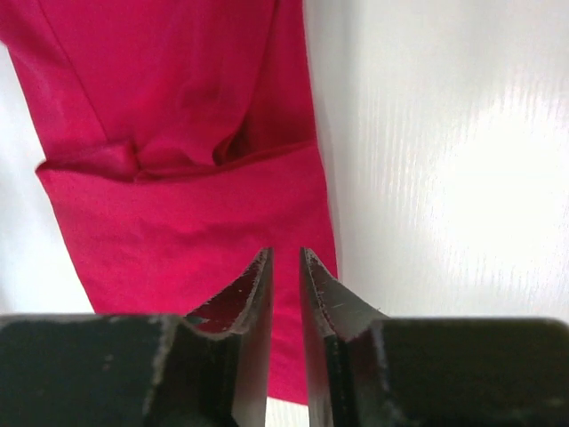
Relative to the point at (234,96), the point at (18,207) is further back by 0.113 m.
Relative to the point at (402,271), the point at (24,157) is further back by 0.069 m.
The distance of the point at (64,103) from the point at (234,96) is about 0.136 m.
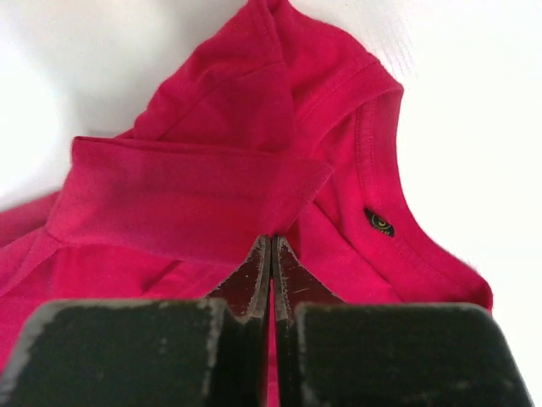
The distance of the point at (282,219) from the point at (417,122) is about 0.100 m.
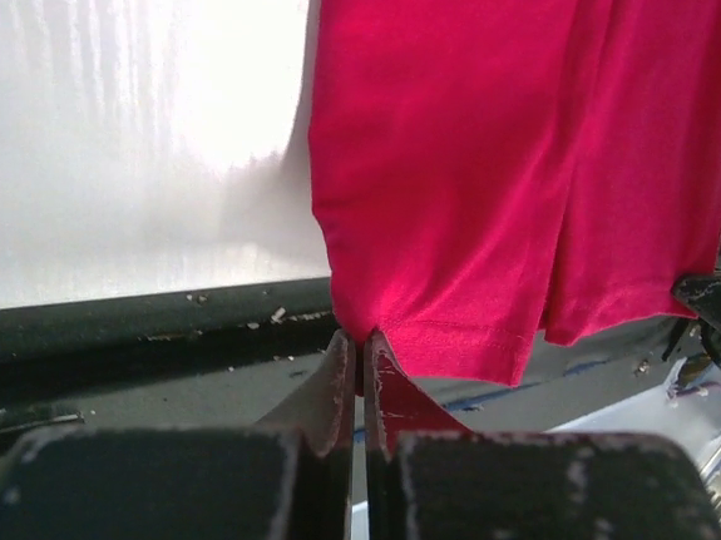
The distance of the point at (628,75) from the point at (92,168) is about 0.207 m.
